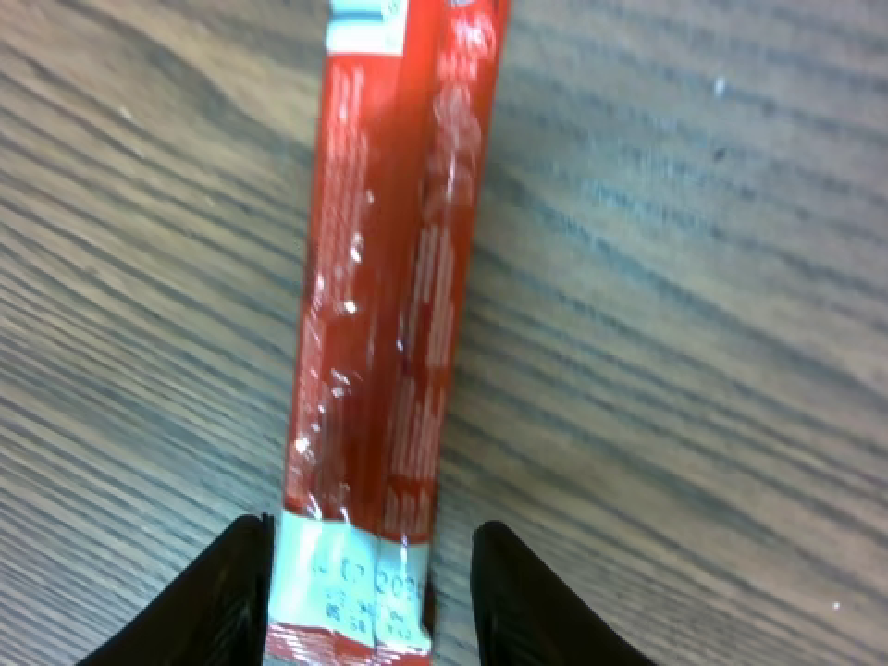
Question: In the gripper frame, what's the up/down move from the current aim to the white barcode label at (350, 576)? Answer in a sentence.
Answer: Relative to where the jaws point in the wrist view, the white barcode label at (350, 576) is 0.8 centimetres down.

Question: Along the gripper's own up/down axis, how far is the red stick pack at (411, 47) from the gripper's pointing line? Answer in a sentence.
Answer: Seen from the wrist camera, the red stick pack at (411, 47) sits off the gripper axis vertically, at 7.3 centimetres up.

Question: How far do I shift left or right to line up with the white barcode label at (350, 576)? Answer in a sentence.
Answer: The lateral offset of the white barcode label at (350, 576) from the gripper fingertips is 0.4 centimetres left.

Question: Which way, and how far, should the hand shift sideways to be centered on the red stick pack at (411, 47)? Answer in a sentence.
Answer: The left/right gap between the gripper fingers and the red stick pack at (411, 47) measures 0.6 centimetres right.

